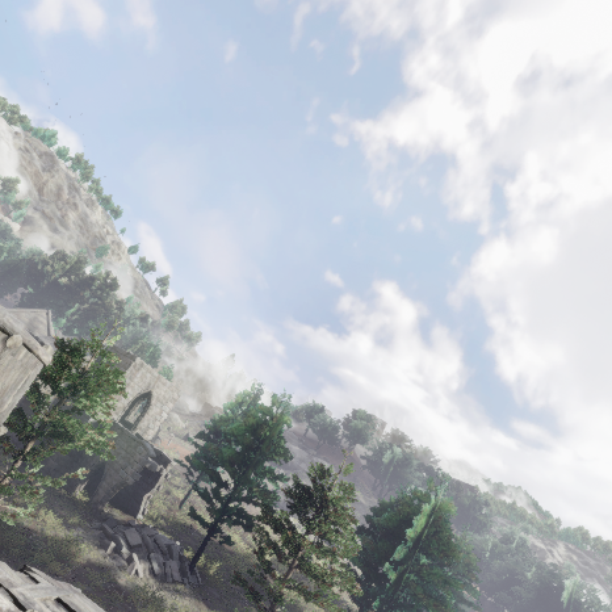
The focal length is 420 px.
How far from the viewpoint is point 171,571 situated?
2307cm

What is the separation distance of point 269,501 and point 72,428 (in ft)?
47.6

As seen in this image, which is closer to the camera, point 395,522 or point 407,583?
point 407,583

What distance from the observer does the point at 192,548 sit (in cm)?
2844

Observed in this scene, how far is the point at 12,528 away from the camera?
19.3 meters

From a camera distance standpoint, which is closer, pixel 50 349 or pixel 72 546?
pixel 50 349

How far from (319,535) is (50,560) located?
11899 millimetres

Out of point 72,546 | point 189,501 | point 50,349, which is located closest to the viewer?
point 50,349

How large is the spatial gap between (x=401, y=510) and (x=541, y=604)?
4731 cm

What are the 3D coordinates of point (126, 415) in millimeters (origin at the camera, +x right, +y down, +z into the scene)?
(-15775, 9443, 35717)

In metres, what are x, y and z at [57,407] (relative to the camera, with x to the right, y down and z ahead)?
(-10.20, 4.11, 16.40)

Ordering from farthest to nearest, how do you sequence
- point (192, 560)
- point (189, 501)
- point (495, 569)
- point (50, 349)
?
point (495, 569) > point (189, 501) > point (192, 560) > point (50, 349)

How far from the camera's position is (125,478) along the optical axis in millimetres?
26027

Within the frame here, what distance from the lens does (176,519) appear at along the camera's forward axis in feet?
106

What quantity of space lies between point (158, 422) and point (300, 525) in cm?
2781

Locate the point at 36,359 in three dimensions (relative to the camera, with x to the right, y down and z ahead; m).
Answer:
(-9.64, 1.87, 14.12)

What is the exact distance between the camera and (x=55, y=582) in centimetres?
1017

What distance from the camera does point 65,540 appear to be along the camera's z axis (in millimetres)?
19707

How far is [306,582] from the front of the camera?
36.3m

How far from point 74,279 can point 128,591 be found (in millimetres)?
52139

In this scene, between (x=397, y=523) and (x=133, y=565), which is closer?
(x=133, y=565)

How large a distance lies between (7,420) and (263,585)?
41.6 ft

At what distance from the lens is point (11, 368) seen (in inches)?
532
